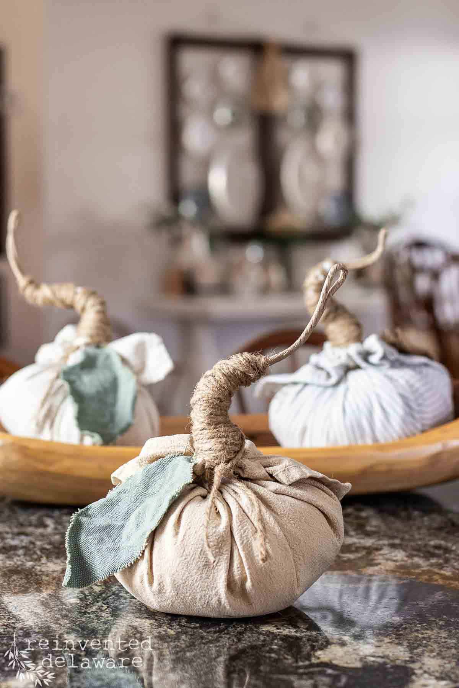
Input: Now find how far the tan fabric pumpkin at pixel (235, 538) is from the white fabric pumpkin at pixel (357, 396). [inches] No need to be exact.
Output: 7in.
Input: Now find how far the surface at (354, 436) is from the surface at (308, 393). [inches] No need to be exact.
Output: 2in.
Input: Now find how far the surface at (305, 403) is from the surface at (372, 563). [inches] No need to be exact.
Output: 6in.
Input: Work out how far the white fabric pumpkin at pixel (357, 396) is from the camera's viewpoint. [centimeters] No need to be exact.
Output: 95cm.
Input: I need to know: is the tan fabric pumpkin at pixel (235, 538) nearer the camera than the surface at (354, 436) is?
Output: Yep.
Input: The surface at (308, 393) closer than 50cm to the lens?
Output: Nope.
